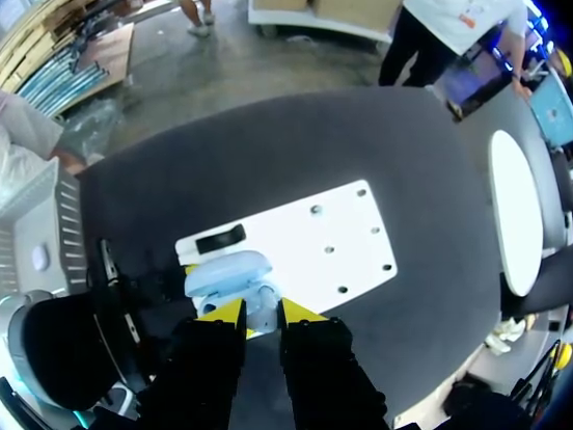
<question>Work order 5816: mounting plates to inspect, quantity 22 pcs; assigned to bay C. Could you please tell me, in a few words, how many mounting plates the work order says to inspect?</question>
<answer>22 pcs</answer>
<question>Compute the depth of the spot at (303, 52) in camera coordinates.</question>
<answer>1.211m</answer>
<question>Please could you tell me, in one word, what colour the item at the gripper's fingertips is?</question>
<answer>Blue</answer>
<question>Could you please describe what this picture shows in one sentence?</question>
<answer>A gripper with yellow-edged fingers reaches towards a small pale blue open case on a white board with holes, on a dark table with a grey bin beside it and people standing in the background.</answer>
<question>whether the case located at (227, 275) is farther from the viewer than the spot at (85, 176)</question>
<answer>Nope</answer>
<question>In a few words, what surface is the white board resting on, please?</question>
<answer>A dark grey table</answer>
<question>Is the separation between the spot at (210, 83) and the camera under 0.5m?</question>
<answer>Nope</answer>
